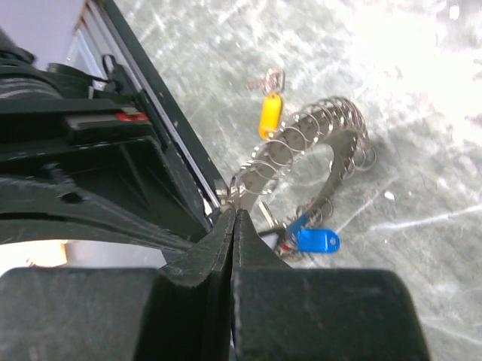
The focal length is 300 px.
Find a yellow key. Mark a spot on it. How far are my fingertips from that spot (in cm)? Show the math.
Where the fingertips would meet: at (235, 215), depth ~ 14.9 cm
Yellow key: at (273, 103), depth ~ 30.7 cm
Ahead = object depth - fingertip depth = 30.7 - 14.9 = 15.8 cm
Right of the fingertips ~ 3.3 cm
Down from the fingertips ~ -9.7 cm
Total distance = sqrt(ahead**2 + right**2 + down**2) = sqrt(15.8**2 + 3.3**2 + (-9.7)**2) = 18.8 cm
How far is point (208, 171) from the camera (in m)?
0.38
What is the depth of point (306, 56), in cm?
28.8
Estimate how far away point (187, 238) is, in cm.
17.0
